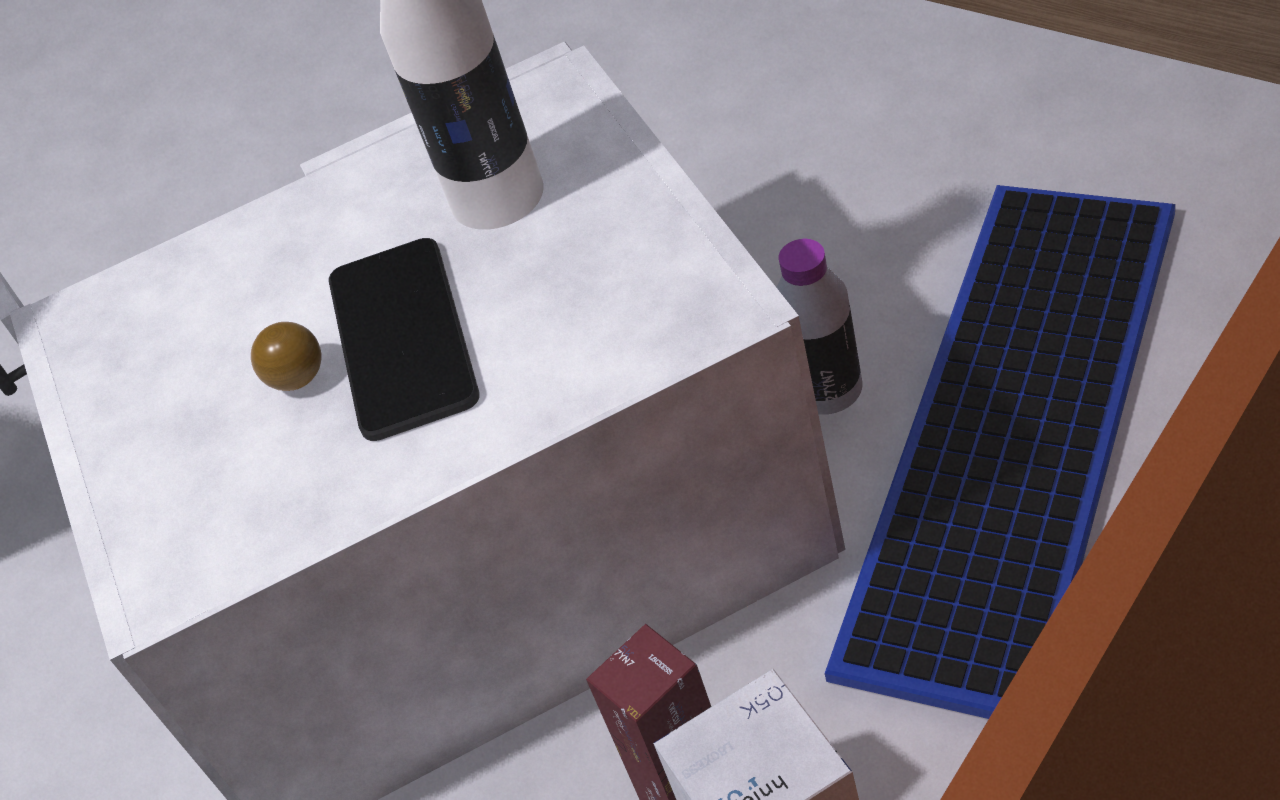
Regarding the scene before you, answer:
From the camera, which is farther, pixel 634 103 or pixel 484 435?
pixel 634 103

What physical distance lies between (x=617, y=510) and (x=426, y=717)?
18.0 centimetres

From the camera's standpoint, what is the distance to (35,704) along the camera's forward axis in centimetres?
116.2

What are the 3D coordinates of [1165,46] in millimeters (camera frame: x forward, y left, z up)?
(2690, -833, 560)

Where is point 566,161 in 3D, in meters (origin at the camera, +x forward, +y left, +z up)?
(1.062, 0.046, 0.149)

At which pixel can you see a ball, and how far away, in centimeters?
(286, 356), 95.3 centimeters

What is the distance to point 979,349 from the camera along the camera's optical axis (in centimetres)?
116.9

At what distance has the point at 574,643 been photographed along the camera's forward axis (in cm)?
104.0

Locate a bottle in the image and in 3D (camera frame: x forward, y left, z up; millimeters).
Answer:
[822,324], at (1113, -120, 50)

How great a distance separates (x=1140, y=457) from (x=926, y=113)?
1.249 feet

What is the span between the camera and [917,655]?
1.025 m

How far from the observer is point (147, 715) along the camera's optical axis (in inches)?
44.74

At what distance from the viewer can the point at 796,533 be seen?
3.493 ft

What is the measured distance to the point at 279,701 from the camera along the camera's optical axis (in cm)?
95.6

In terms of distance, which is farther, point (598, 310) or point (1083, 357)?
point (1083, 357)

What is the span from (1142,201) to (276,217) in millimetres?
614

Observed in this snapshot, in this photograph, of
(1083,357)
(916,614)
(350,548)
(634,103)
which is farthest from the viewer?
(634,103)

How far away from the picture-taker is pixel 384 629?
3.132 ft

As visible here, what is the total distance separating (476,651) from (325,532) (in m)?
0.143
